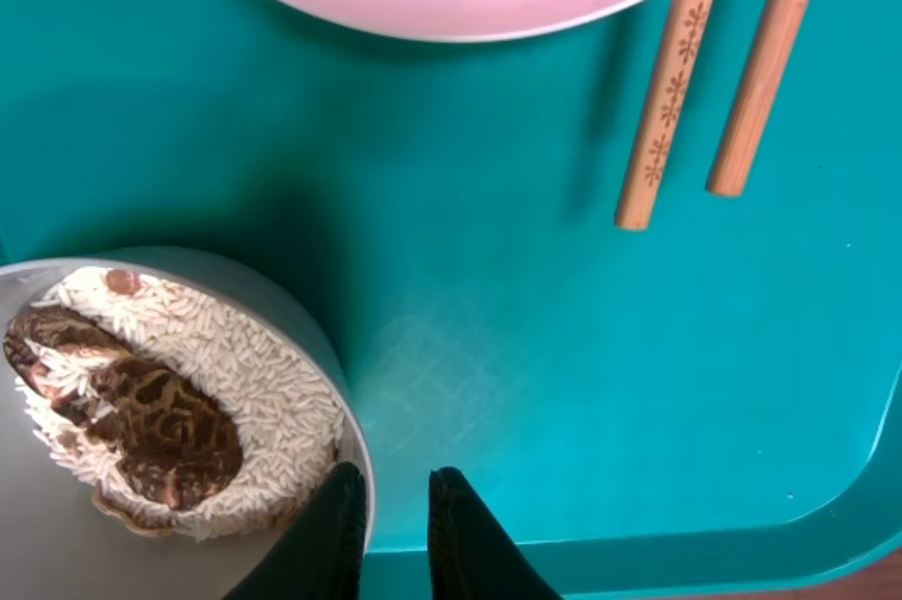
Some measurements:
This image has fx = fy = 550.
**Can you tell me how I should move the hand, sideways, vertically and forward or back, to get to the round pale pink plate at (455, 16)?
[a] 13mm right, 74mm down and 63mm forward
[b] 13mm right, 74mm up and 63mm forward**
b

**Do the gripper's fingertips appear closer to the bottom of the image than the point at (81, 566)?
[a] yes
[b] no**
b

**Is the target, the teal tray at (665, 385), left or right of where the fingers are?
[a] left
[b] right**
b

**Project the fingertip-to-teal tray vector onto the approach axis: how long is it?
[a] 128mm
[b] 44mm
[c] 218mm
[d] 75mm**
d

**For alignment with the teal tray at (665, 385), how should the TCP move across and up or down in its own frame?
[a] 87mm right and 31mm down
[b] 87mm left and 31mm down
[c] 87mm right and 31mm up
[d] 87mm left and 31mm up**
a

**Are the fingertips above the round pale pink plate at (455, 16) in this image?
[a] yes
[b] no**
b

